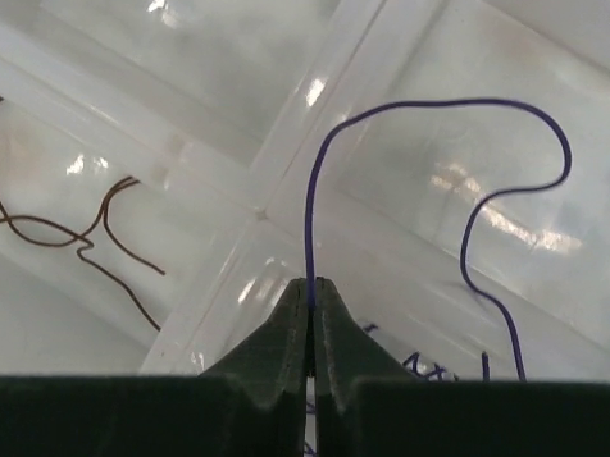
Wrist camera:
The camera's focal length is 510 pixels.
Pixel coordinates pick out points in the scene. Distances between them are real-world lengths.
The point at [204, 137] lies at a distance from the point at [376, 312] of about 8 cm.
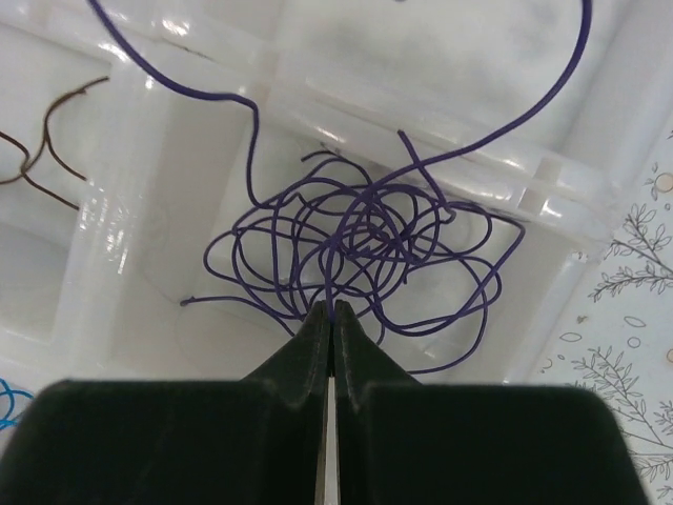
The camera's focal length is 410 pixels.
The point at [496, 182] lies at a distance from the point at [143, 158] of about 11 cm.
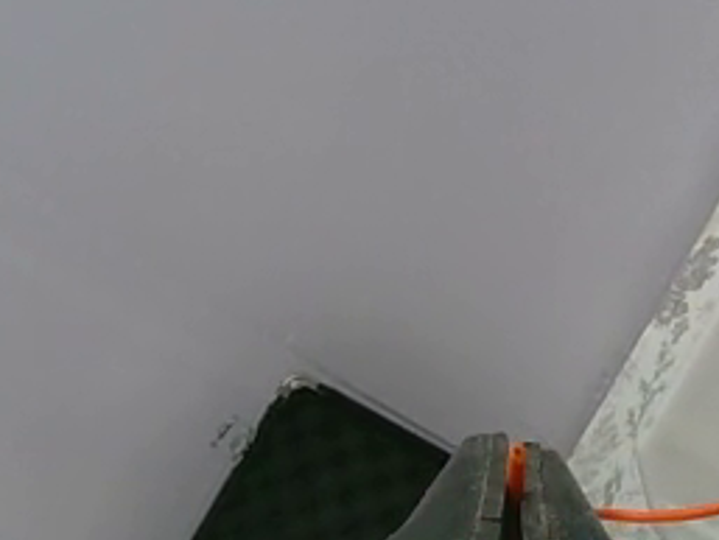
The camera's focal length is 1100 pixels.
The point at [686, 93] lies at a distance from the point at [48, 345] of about 49 cm.
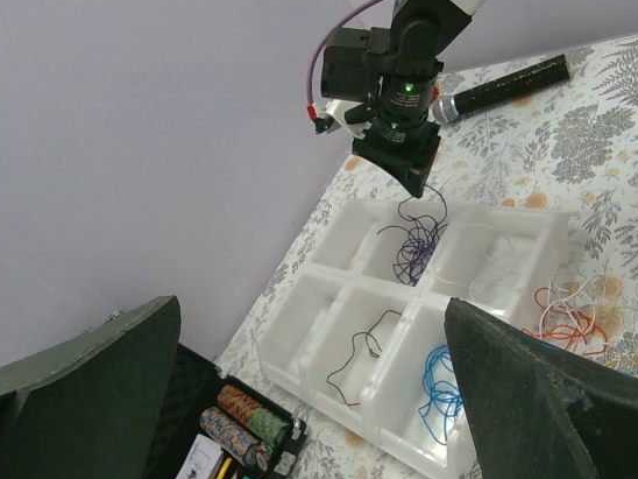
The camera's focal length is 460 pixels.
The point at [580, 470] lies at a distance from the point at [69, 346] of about 10 cm.
